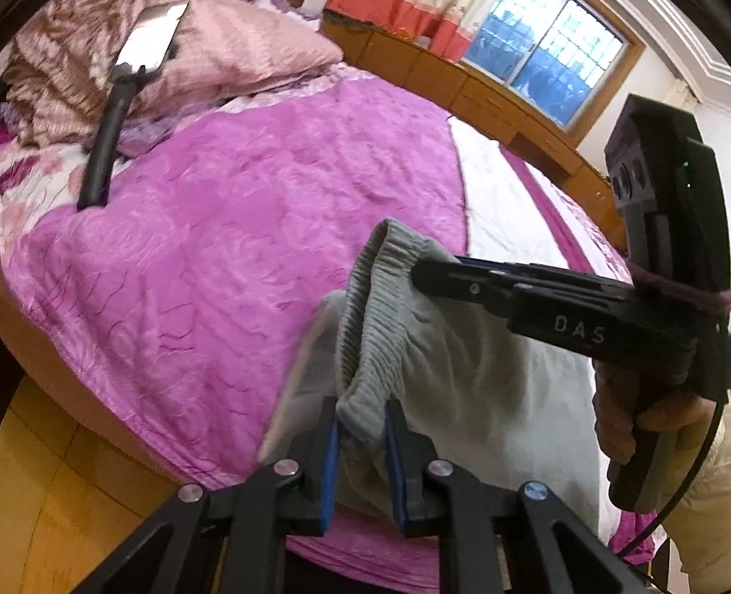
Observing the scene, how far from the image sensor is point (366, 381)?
0.12 metres

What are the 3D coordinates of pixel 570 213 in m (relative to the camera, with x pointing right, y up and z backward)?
(0.843, 0.364, -1.064)

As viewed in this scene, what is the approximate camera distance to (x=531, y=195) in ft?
2.77

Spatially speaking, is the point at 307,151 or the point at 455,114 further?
the point at 455,114

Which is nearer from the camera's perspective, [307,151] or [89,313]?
[89,313]

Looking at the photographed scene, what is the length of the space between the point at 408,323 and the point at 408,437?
0.07 m

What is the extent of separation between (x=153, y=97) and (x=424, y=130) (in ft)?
2.24

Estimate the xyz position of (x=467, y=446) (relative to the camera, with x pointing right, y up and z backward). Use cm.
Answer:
(5.7, -8.1, -15.1)

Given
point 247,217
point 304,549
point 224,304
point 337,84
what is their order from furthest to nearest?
point 337,84, point 247,217, point 224,304, point 304,549

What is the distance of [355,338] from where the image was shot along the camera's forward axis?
141mm

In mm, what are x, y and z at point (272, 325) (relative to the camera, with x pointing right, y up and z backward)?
(-57, -17, -186)

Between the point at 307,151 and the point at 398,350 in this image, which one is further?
the point at 307,151

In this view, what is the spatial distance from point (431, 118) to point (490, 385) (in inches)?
41.79

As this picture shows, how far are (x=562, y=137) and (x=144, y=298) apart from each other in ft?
9.46

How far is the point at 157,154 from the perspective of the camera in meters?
0.24

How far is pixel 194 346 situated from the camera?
150mm

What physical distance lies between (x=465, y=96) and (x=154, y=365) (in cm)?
247.7

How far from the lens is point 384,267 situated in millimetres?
161

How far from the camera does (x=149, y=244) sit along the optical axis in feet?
0.57

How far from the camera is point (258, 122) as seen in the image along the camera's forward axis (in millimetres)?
397

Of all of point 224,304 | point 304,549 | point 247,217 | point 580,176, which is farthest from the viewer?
point 580,176

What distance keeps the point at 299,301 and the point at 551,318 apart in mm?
164

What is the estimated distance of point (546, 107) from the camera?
2.18 meters
